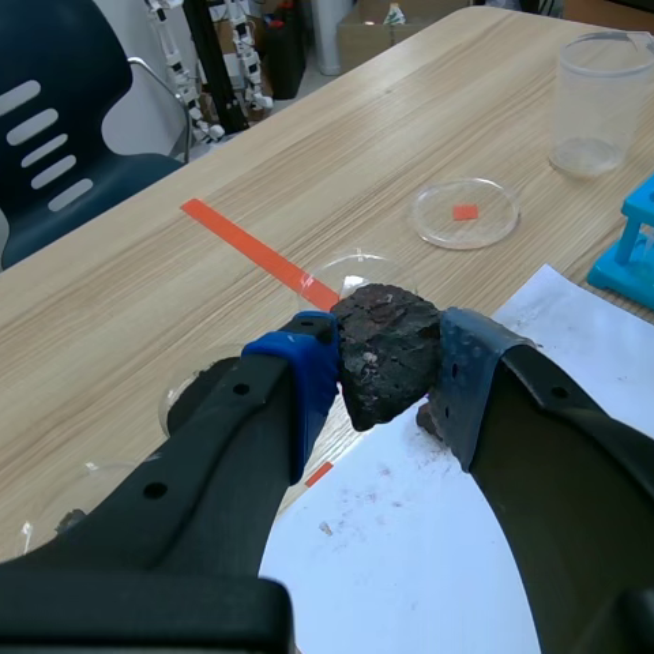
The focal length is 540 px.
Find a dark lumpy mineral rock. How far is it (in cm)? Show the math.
Position in the image: (390, 327)
Opposite edges: (382, 284), (398, 414)
Apparent size = √((398 − 382)² + (414 − 284)²) = 131 px
Actual size ≈ 3.3 cm
Distance from the camera = focal length × actual size ÷ apparent size = 540 × 3.3 ÷ 131 = 13.6 cm
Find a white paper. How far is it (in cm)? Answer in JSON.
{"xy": [390, 555], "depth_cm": 28.9}
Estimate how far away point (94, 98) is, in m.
1.075
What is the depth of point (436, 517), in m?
0.299
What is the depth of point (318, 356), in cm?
12.2
